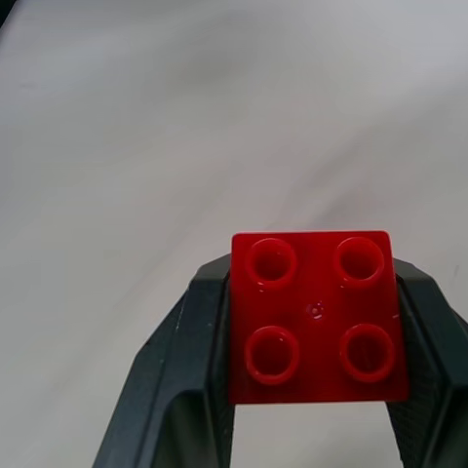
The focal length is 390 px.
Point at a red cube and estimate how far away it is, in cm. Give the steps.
Location: (317, 336)
Endpoints: (315, 232), (319, 400)
Apparent span = √((319 − 315)² + (400 − 232)²) = 168 px
Real span ≈ 3.1 cm
Depth = focal length × real span ÷ apparent span = 390 × 3.1 ÷ 168 = 7.2 cm
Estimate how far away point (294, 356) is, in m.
0.068
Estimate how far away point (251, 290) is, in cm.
7.4
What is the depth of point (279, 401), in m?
0.068
